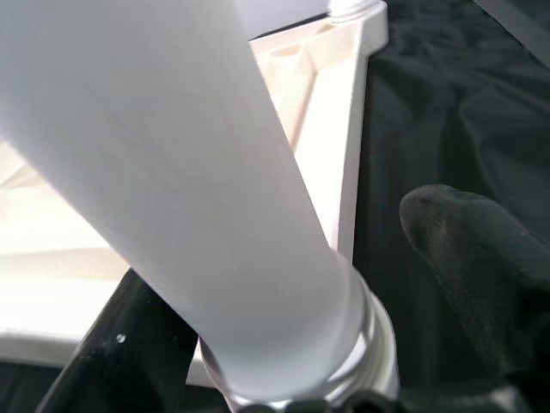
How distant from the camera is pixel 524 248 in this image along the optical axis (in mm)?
63

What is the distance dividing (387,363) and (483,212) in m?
0.038

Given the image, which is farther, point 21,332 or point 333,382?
point 21,332

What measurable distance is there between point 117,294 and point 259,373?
0.102 ft

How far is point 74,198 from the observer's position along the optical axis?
59mm

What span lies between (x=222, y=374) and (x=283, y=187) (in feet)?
0.130

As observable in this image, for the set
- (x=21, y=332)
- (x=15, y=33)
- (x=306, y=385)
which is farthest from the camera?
(x=21, y=332)

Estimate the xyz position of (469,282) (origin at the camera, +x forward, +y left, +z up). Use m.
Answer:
(0.071, -0.039, -0.016)

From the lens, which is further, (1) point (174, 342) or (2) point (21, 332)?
(2) point (21, 332)

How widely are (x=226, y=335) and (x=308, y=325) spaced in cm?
1.5

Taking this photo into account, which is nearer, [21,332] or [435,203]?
[435,203]

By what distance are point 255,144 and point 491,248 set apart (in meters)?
0.049

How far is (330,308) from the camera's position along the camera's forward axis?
0.215ft

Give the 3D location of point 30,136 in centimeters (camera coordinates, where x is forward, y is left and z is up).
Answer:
(5.1, 3.6, 1.0)

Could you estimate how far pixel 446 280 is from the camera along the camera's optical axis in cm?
7.9

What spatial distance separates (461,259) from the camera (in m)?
0.073

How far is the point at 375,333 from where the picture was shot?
0.074 meters

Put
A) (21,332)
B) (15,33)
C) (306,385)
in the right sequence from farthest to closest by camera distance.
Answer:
(21,332), (306,385), (15,33)

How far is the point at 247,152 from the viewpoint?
0.059 m

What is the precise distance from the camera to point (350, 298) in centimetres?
7.1

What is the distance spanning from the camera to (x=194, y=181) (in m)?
0.057

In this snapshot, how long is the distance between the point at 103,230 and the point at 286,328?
0.121 feet

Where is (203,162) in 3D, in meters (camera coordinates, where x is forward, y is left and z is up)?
(0.056, 0.012, 0.006)
